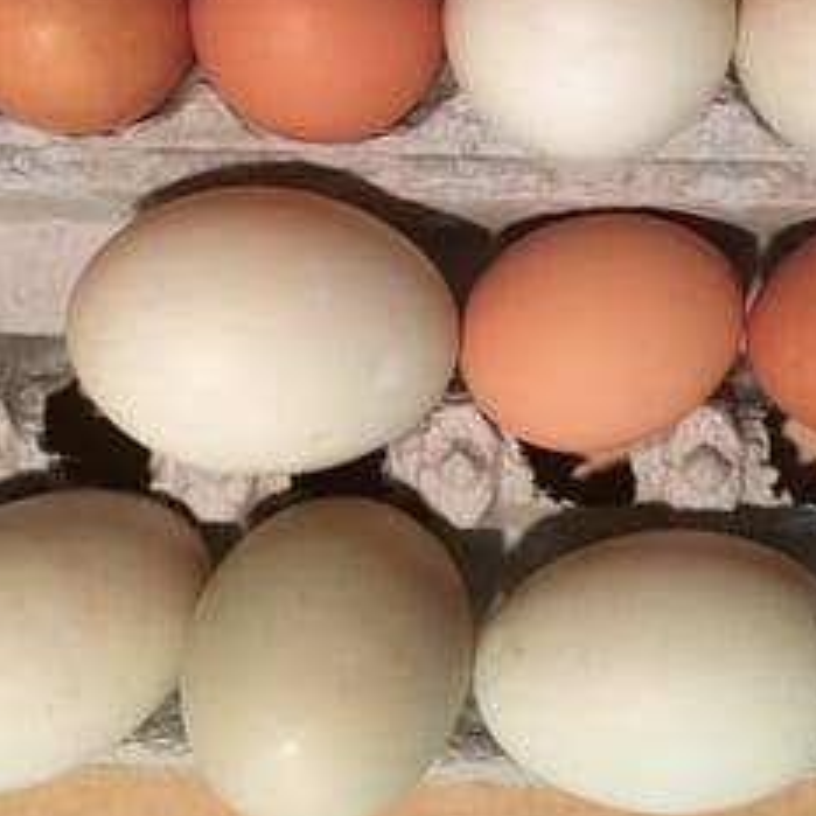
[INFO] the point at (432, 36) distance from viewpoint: 20.1 inches
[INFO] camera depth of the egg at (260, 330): 19.5 inches
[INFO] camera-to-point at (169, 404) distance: 19.7 inches
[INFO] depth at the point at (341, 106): 19.8 inches
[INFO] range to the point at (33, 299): 21.8 inches
